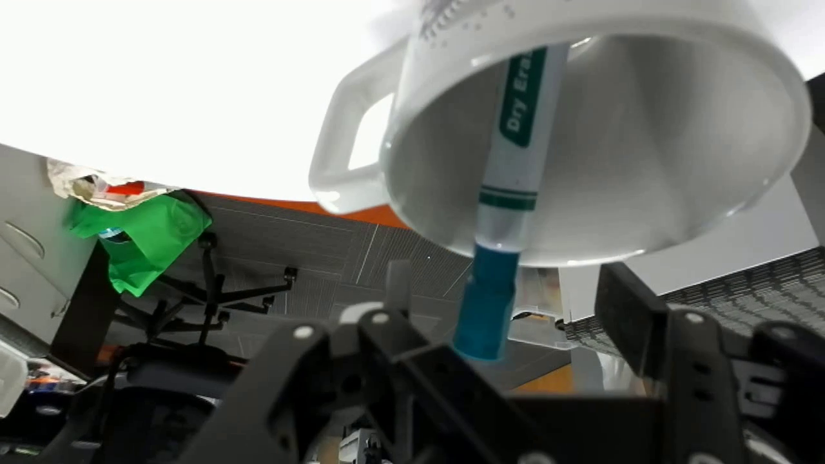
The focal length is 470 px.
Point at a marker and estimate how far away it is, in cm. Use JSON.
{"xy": [528, 100], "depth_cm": 12.4}
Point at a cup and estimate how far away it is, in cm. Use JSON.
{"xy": [680, 129], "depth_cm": 12.5}
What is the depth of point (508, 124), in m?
0.126
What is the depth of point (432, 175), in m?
0.132
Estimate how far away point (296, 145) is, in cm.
24.9
